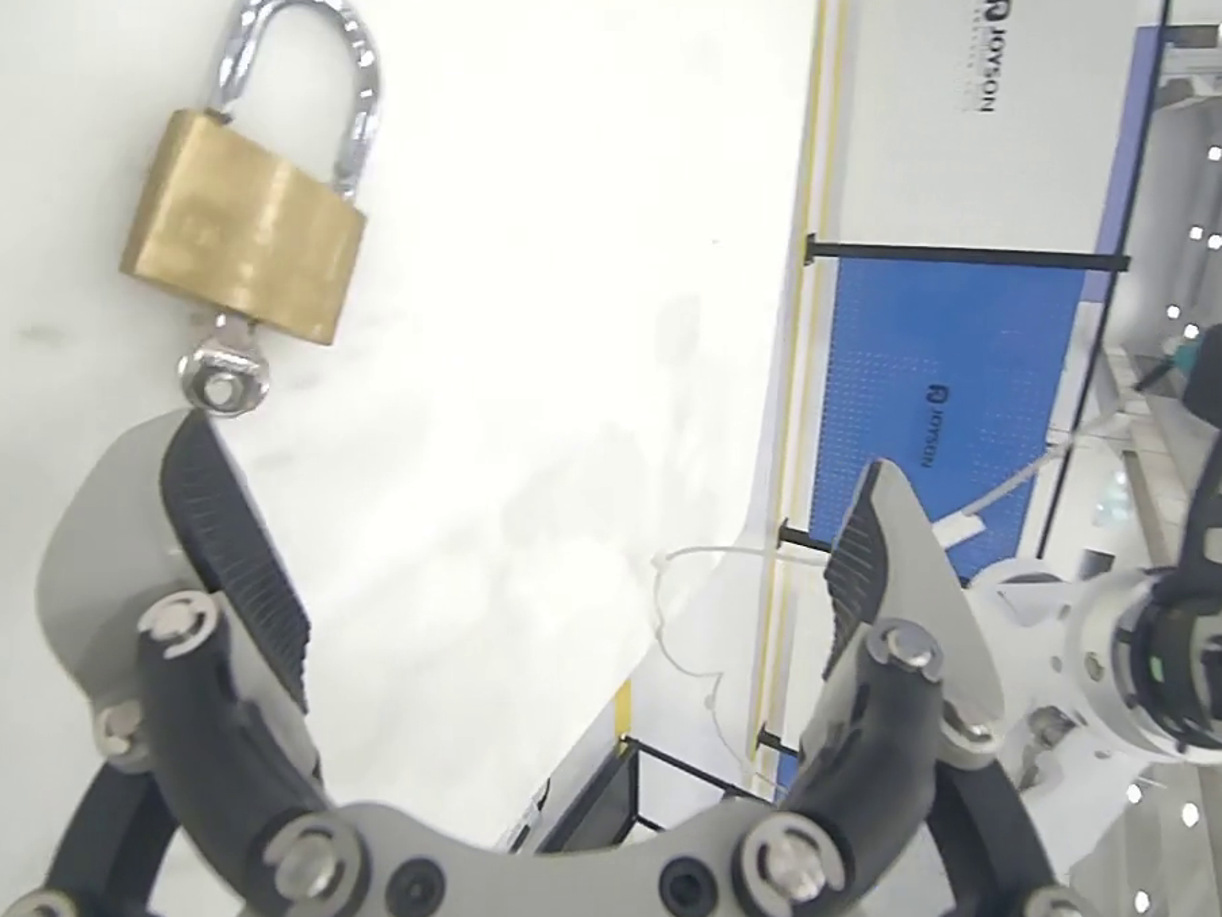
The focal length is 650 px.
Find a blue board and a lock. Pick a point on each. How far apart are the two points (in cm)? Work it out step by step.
Blue board: at (945, 360), depth ≈ 278.0 cm
Lock: at (230, 226), depth ≈ 13.4 cm
Difference across the image ≈ 174.4 cm
Depth difference = 278.0 − 13.4 = 264.6 cm
Distance = √(difference across the image² + depth difference²) = √(174.4² + 264.6²) = 316.9 cm
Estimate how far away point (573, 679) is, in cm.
36.4
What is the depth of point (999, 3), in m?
2.181
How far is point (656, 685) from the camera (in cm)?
263.8
